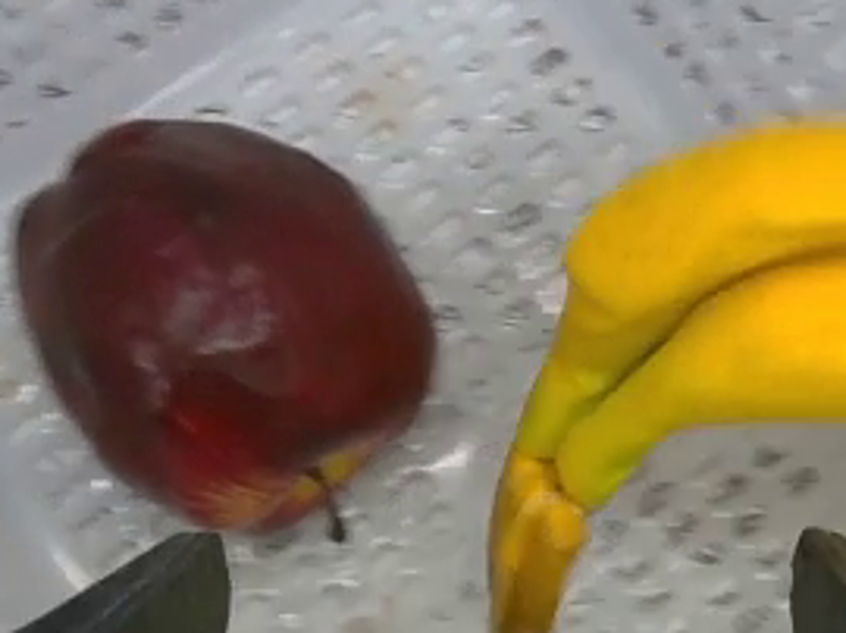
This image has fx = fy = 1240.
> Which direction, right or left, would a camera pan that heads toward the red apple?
Left
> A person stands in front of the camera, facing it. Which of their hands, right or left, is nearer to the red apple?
Right
